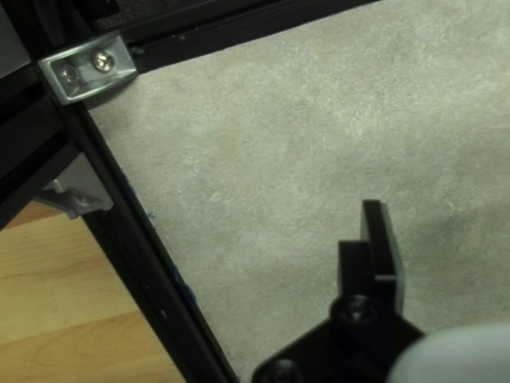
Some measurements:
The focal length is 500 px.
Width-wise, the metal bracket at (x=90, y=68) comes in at 2 centimetres.
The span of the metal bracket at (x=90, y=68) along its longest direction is 3 centimetres.
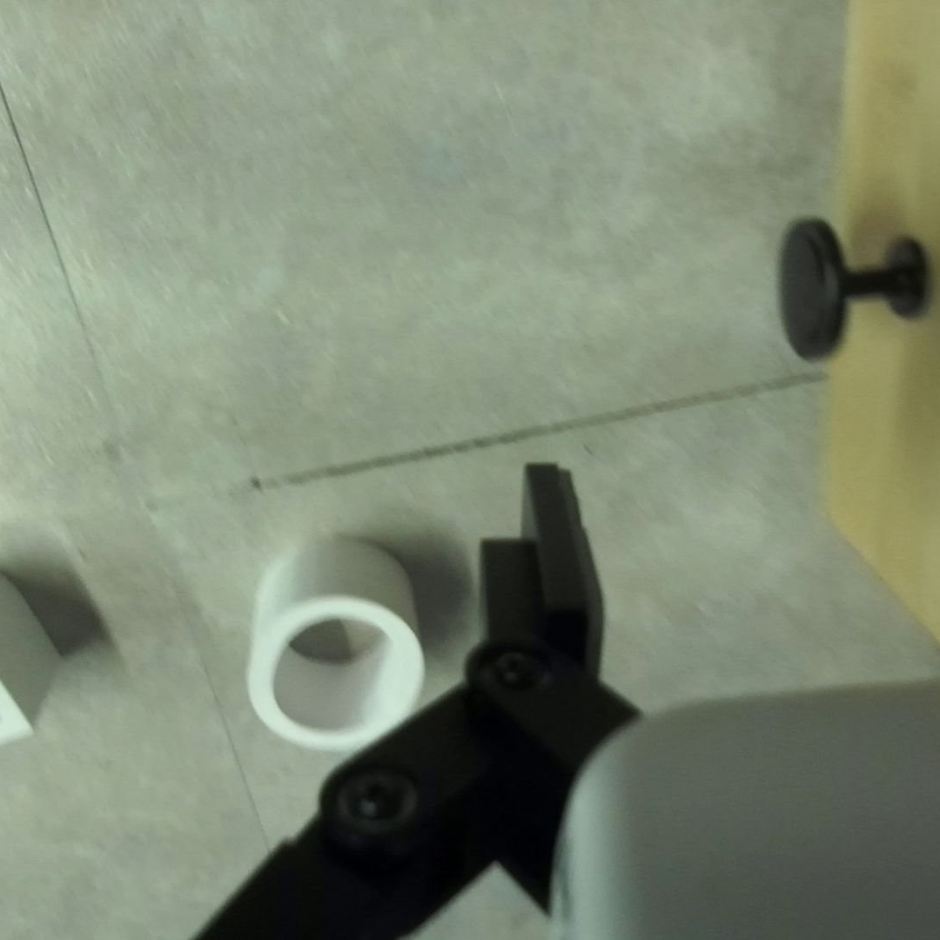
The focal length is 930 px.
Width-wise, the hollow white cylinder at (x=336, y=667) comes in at 6 centimetres.
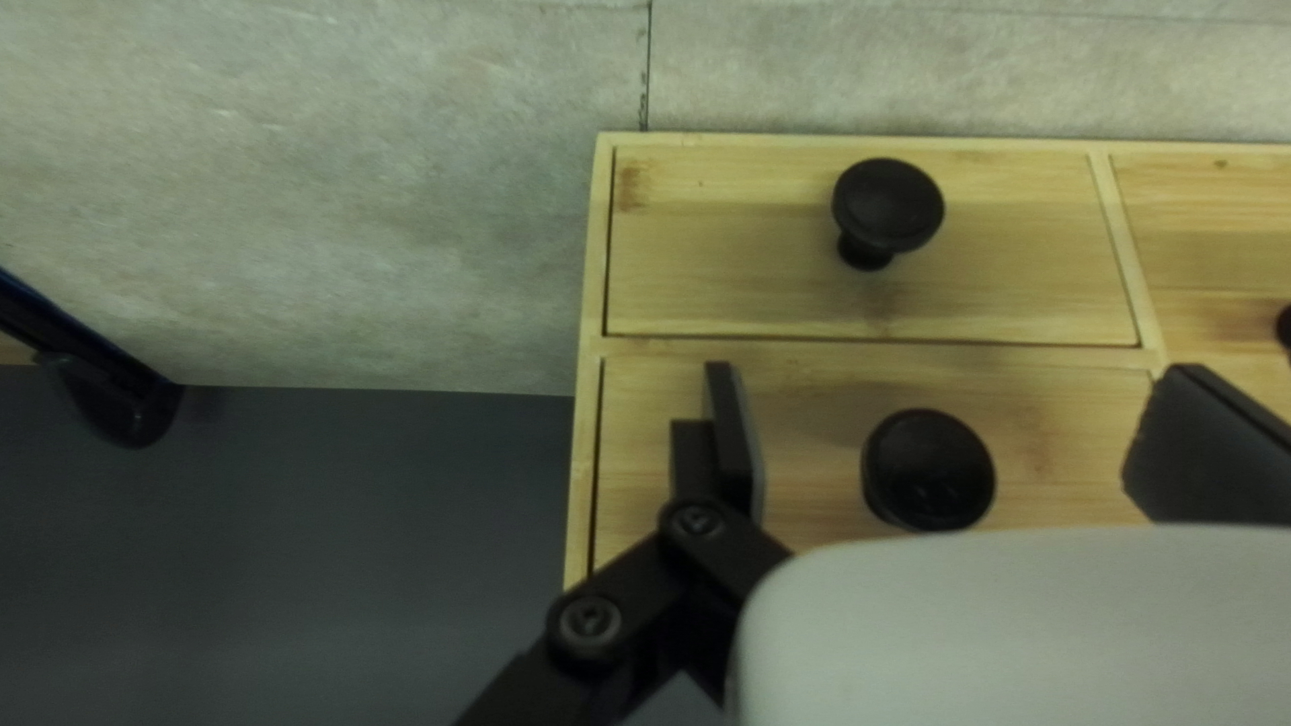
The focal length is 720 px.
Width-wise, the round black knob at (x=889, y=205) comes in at 3 centimetres.
